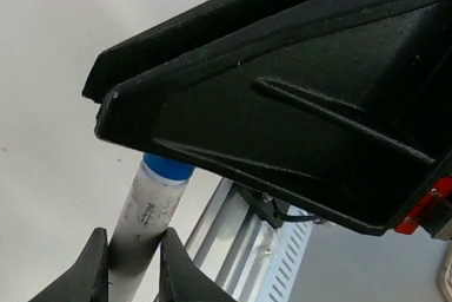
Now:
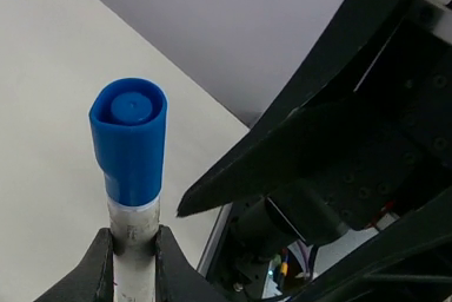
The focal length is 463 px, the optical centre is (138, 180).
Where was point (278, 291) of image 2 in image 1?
[301, 207]
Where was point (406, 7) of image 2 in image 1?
moved
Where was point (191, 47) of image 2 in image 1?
out of view
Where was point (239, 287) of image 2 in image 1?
[268, 198]
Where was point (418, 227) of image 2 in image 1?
moved
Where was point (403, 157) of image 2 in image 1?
out of view
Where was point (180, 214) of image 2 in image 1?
moved
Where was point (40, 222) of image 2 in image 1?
[65, 86]
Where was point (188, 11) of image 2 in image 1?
out of view
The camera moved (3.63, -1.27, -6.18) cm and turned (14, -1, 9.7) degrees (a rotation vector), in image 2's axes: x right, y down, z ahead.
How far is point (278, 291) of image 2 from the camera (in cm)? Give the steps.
Match in image 1: (301, 207)
Lens distortion: small
Corrected for the turn = (301, 207) rotated by (-14, 1, -9.7) degrees = (329, 294)
Disparity in x = 329 - 278 = 51 px
Pixels from centre = 329 - 138 = 191 px
Depth = (focal length * move right - pixels from centre * move ahead) / disparity = (463 * 3.63 - 191 * (-6.18)) / 51 = (1680.69 - (-1180.38)) / 51 = 2861.07 / 51 = 56.1 cm
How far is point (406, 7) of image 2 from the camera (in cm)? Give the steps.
Match in image 1: it moved, so can't triangulate
Depth ≈ 17.7 cm
